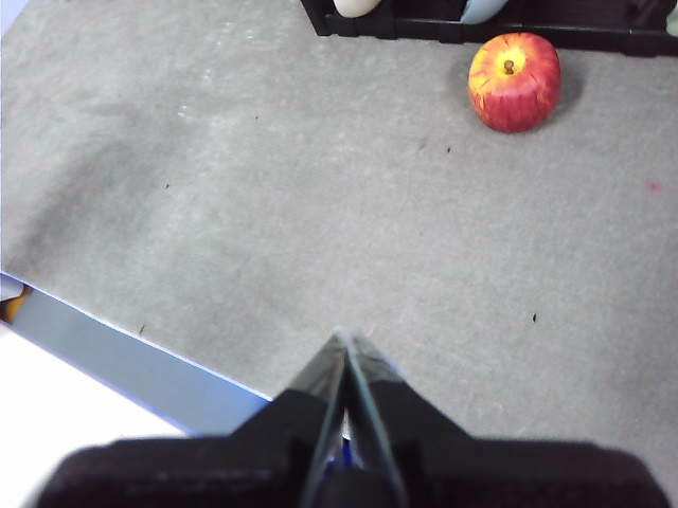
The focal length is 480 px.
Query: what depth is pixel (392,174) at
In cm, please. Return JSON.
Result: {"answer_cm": 43.3}
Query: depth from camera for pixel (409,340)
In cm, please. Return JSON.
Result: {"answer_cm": 37.0}
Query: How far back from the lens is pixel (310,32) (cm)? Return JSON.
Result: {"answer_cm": 54.1}
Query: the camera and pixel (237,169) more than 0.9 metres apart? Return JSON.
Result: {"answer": false}
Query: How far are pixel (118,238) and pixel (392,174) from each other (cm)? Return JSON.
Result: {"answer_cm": 30.1}
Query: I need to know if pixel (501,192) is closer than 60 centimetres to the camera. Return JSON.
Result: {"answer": true}
